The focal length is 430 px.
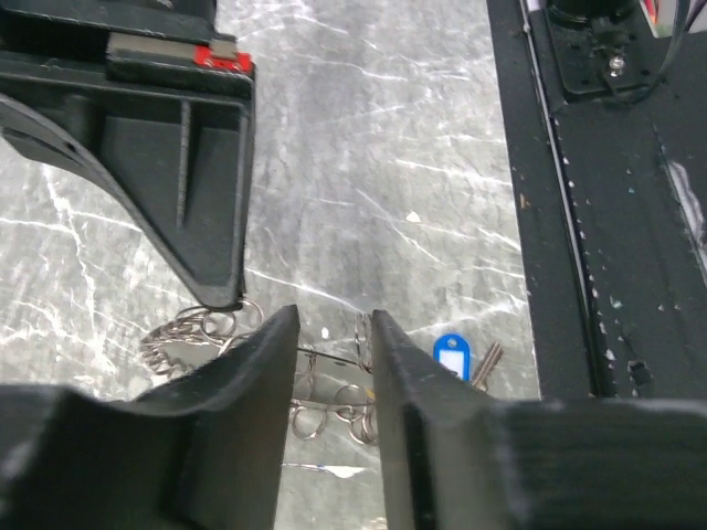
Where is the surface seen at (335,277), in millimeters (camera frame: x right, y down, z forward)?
(-12, 7, 317)

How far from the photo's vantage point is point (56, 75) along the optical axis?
0.152m

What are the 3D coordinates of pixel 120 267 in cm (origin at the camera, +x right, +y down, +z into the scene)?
(-20.2, 0.0, 37.5)

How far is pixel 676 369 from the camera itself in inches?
9.19

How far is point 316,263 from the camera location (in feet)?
1.069

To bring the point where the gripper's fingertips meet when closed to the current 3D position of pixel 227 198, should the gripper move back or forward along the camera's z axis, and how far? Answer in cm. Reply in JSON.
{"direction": "forward", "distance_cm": 2.0}

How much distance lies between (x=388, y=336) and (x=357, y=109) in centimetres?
31.4

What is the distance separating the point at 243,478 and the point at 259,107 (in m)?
0.399

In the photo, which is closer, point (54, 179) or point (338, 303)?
point (338, 303)

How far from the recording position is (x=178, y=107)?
0.536 feet

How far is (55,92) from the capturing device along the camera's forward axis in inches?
6.09

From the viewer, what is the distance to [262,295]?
1.067 feet

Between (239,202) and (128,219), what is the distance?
0.286 meters

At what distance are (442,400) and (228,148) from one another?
137 mm

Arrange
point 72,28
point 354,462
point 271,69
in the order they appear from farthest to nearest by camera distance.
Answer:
point 271,69 > point 354,462 > point 72,28

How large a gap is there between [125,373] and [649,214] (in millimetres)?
384

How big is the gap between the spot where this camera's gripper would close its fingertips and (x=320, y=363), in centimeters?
14.8

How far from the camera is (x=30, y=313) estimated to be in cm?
37.8

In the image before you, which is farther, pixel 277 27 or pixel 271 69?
pixel 277 27

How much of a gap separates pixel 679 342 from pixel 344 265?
0.210 m

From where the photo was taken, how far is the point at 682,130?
0.961ft

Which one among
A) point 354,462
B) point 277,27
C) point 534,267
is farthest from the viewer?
point 277,27

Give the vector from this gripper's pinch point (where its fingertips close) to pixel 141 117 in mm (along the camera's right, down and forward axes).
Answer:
(-76, -76, 18)

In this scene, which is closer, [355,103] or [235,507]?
[235,507]

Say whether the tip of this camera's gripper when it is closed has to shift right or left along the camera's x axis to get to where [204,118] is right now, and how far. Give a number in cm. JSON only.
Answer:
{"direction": "left", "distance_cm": 5.2}

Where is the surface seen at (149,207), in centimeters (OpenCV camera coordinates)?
(-7.7, -2.3, 16.3)

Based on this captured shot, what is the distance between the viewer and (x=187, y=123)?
0.163 meters
